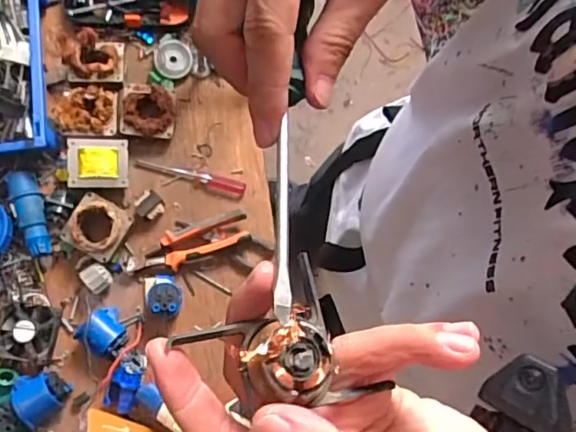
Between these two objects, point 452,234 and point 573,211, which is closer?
point 573,211

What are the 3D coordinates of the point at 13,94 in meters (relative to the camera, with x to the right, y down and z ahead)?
(-0.400, -0.176, 0.771)

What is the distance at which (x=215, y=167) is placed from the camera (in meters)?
0.871

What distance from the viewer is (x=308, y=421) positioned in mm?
184

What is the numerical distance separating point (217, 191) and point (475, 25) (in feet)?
1.767

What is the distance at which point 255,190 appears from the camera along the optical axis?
34.05 inches

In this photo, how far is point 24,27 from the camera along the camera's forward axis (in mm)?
832

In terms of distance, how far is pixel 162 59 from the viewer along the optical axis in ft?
2.896

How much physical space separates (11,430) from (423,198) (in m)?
0.651

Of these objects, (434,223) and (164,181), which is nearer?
(434,223)

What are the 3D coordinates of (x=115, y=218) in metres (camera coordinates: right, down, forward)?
(-0.255, 0.004, 0.790)

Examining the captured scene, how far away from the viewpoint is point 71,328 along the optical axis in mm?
798

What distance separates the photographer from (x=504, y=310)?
33.3cm

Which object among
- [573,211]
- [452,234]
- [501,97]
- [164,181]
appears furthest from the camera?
[164,181]

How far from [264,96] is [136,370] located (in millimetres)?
648

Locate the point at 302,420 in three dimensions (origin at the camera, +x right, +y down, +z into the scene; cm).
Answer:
(0.5, 6.9, 18.4)

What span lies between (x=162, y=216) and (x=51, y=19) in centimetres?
40.0

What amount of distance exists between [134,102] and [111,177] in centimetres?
12.5

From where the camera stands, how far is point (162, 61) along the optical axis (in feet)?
2.899

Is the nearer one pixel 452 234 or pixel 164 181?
pixel 452 234

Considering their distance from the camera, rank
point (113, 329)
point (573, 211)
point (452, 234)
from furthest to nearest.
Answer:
point (113, 329) → point (452, 234) → point (573, 211)

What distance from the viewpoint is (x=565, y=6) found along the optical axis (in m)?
0.286

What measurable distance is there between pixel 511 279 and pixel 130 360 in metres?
0.594
